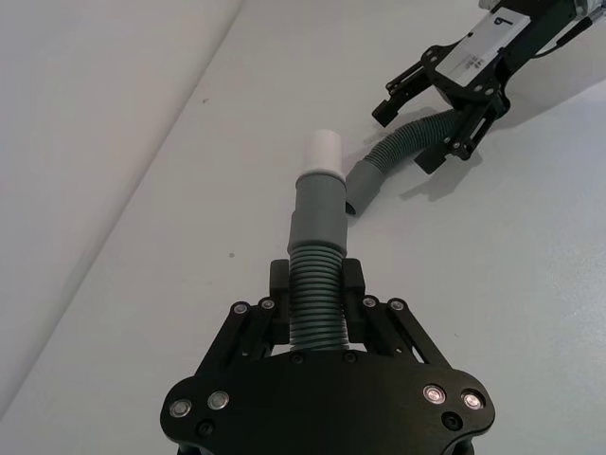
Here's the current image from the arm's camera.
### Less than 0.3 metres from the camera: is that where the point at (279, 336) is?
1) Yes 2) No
1)

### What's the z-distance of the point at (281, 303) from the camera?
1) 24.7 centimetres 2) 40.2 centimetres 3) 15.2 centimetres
3)

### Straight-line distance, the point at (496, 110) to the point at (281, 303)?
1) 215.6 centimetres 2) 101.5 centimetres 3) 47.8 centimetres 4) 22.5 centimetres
4)

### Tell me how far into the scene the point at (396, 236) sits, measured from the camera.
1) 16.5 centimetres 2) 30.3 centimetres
2)

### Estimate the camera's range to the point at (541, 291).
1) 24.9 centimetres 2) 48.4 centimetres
1)

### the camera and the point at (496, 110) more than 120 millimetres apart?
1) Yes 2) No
1)

